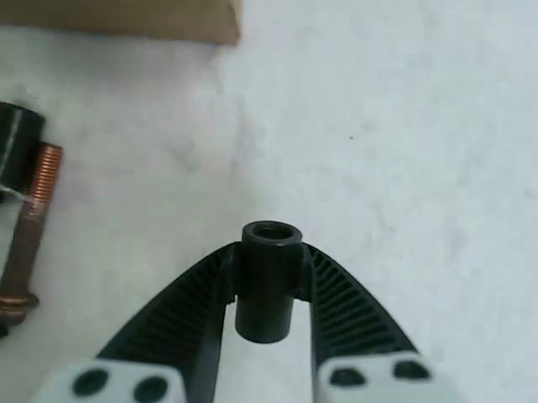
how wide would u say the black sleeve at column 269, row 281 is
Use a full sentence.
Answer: From the image, the width of the black sleeve at column 269, row 281 is estimated at 2.0 cm.
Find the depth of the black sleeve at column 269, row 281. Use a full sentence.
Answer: Seen from the camera, the black sleeve at column 269, row 281 lies at a depth of 11.6 cm.
